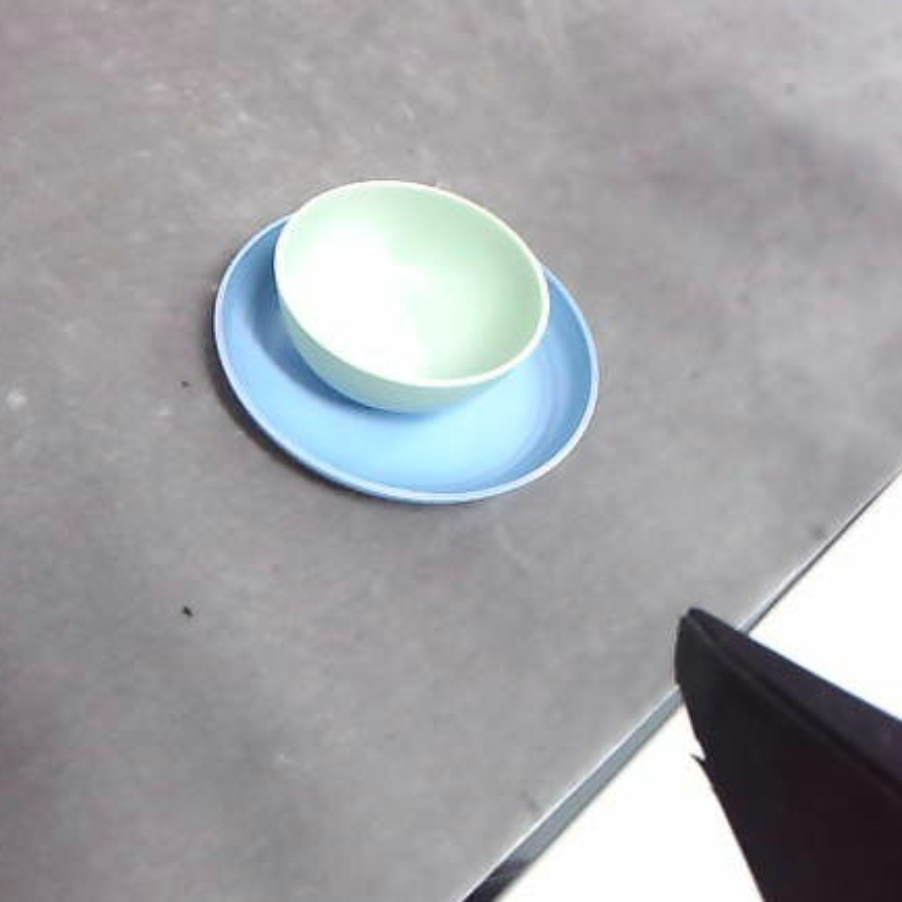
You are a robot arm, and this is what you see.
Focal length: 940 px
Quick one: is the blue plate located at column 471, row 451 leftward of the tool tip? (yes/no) No
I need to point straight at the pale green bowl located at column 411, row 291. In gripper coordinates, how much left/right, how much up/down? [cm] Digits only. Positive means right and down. (4.2, 4.6)
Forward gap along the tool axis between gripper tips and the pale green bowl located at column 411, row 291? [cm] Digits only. 40.2
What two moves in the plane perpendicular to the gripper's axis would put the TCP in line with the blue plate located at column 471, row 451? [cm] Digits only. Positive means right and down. (6.7, 10.8)
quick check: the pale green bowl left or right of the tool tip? right
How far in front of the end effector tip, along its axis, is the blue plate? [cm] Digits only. 32.3
